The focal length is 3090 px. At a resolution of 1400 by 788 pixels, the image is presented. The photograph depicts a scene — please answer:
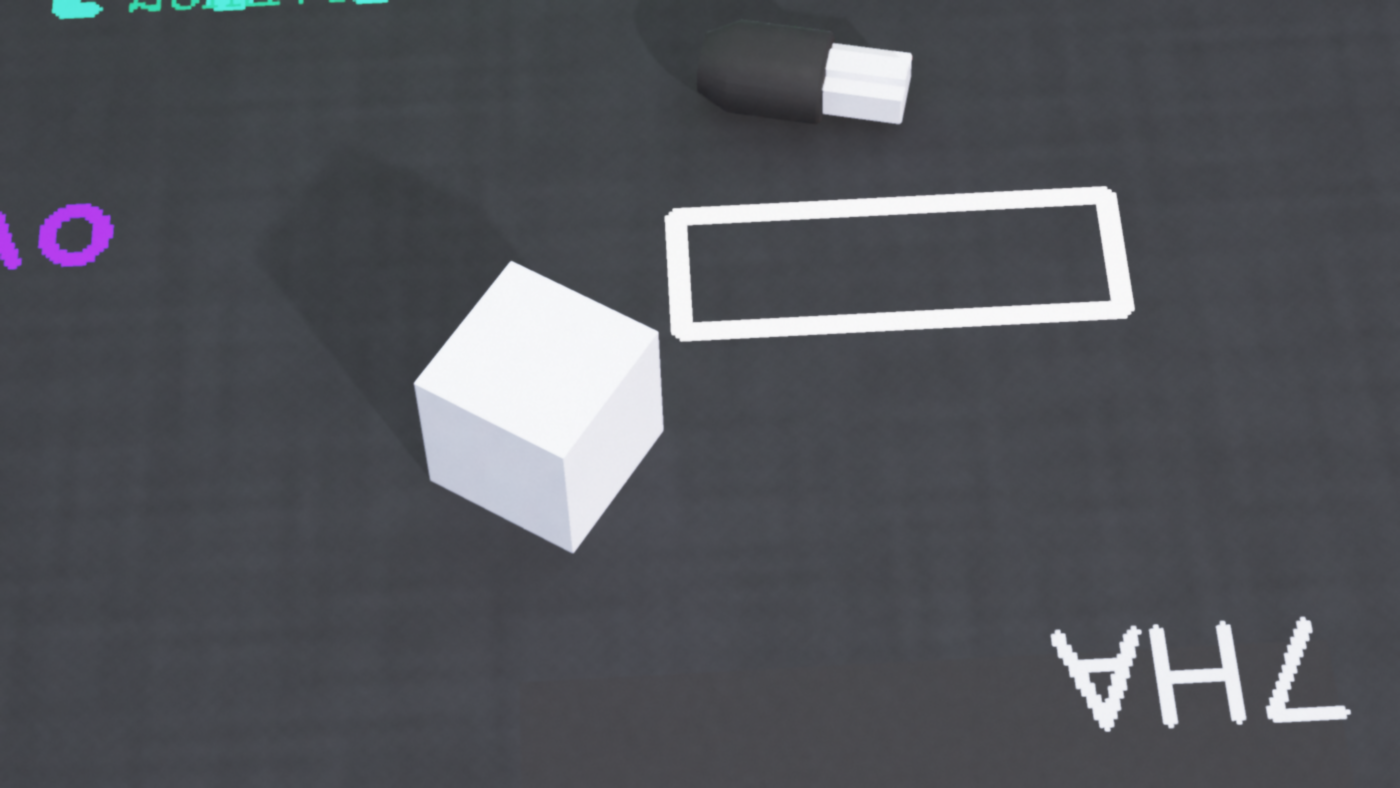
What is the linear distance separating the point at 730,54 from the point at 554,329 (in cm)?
8.1

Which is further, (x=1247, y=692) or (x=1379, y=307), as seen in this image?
(x=1379, y=307)

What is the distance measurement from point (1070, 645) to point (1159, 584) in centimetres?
2.0

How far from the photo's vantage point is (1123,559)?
52.5cm

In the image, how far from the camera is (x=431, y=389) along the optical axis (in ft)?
1.679

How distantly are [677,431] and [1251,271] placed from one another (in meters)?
0.109

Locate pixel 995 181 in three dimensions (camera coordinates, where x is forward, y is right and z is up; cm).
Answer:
(57.2, 5.5, 3.9)

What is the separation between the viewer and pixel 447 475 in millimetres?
532

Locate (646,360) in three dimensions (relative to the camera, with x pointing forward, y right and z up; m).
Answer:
(0.519, -0.009, 0.006)

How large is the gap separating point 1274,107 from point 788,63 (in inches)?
3.63

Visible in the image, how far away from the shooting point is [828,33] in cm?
57.6

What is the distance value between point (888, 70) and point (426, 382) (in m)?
0.115

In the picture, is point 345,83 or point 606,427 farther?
point 345,83

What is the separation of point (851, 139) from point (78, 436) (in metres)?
0.152

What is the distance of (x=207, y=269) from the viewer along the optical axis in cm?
56.4

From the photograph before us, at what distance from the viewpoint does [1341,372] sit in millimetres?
546

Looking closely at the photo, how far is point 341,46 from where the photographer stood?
59.4 centimetres

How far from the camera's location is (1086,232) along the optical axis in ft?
1.853

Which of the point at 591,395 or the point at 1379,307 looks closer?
the point at 591,395

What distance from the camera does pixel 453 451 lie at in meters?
0.523

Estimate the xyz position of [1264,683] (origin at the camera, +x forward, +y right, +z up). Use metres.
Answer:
(0.511, 0.093, -0.048)
